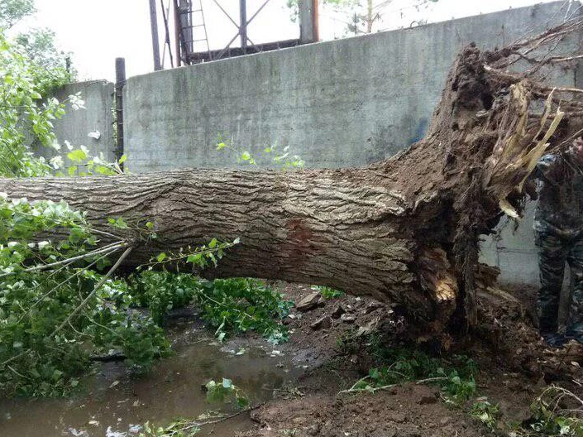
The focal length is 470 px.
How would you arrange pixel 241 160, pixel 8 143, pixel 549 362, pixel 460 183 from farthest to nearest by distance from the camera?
pixel 241 160 → pixel 8 143 → pixel 549 362 → pixel 460 183

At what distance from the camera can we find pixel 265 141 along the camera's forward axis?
5.76 metres

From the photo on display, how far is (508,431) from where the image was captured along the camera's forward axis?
2394 millimetres

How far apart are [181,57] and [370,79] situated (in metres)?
4.97

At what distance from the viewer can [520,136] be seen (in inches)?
97.7

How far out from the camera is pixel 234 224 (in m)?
3.14

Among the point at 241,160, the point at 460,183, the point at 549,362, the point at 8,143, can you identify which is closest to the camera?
the point at 460,183

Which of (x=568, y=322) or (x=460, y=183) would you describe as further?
(x=568, y=322)

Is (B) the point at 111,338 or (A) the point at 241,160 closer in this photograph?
(B) the point at 111,338

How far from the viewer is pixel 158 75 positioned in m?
6.75

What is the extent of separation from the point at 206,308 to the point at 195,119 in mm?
3105

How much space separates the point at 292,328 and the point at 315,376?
3.08ft

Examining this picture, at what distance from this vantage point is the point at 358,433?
2329mm

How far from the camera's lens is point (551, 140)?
3.02 metres

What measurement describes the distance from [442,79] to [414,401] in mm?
3040

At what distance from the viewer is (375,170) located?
315 centimetres

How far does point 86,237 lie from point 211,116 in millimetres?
3497

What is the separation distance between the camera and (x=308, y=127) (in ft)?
17.7

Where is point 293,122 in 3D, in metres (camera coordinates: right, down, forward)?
(0.02, -1.12, 5.50)

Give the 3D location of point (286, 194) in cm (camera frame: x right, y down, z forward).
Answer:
(-3, -16, 315)

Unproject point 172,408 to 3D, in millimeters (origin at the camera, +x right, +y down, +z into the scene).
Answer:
(-722, 1151, 2860)

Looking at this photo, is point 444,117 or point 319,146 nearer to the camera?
point 444,117

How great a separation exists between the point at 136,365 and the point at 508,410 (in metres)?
2.44
